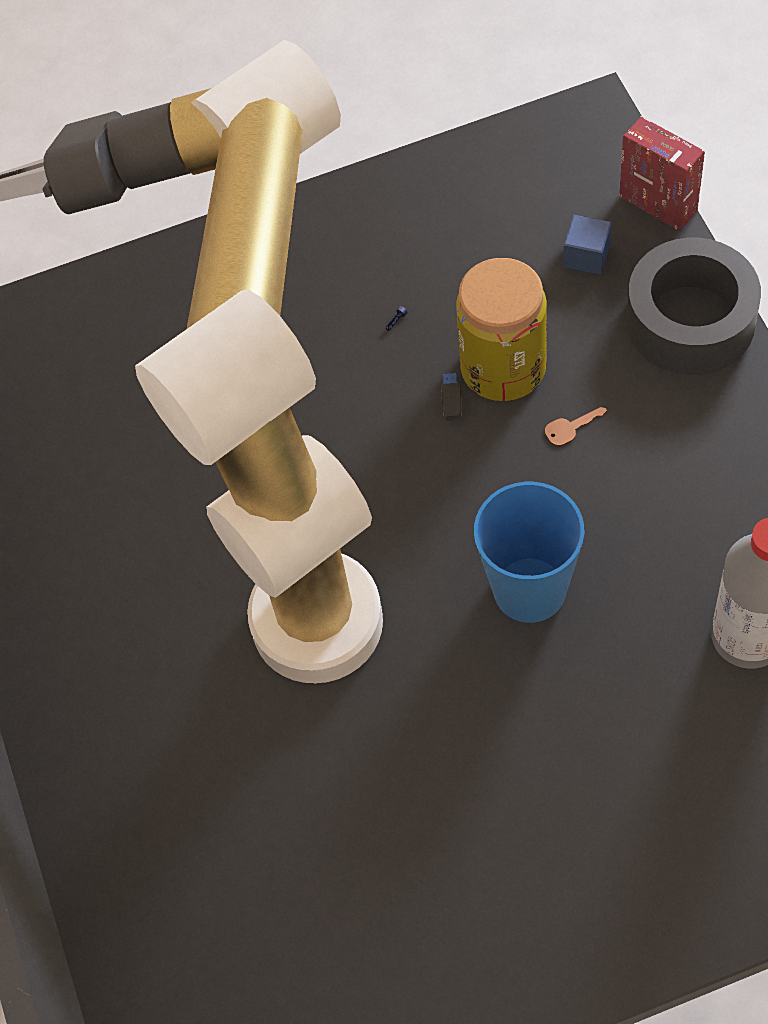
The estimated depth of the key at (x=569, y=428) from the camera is 5.1 feet.
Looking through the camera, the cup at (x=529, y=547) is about 4.9 feet away.
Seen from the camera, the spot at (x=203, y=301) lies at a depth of 4.0 feet.
